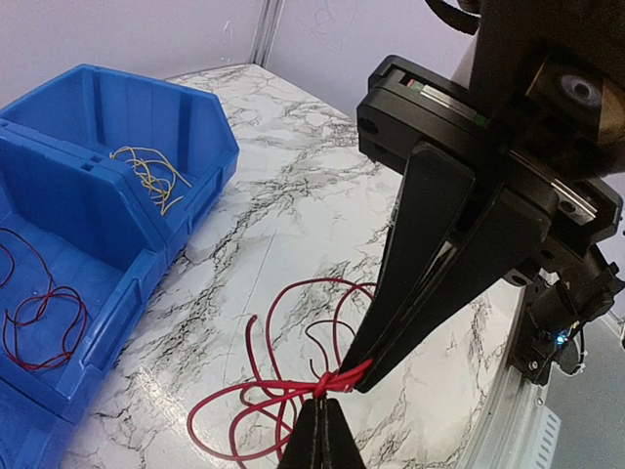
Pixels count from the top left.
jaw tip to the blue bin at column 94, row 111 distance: 43 cm
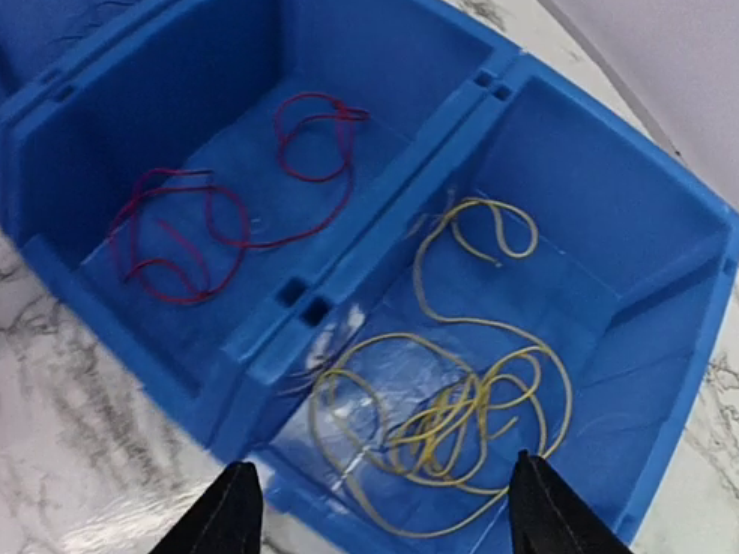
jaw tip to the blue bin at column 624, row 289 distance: 26 cm
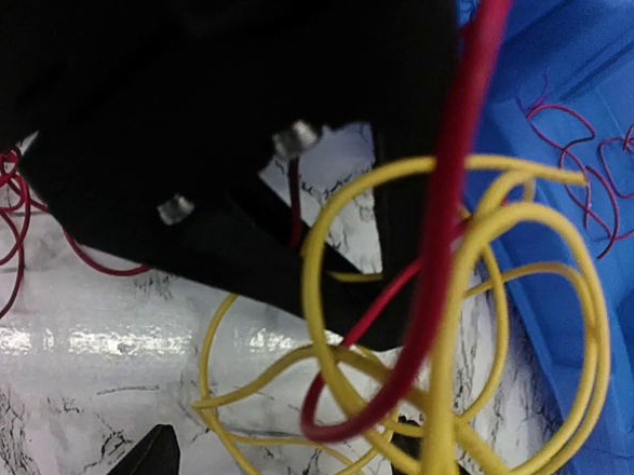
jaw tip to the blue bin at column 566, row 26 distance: 14 cm
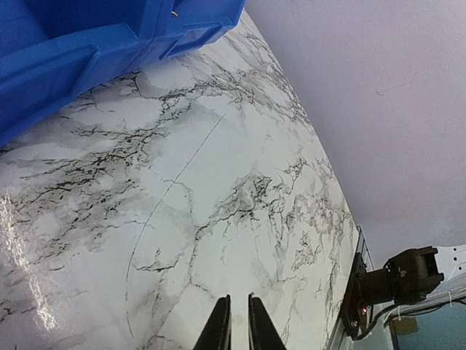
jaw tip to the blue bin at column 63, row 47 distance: 12 cm
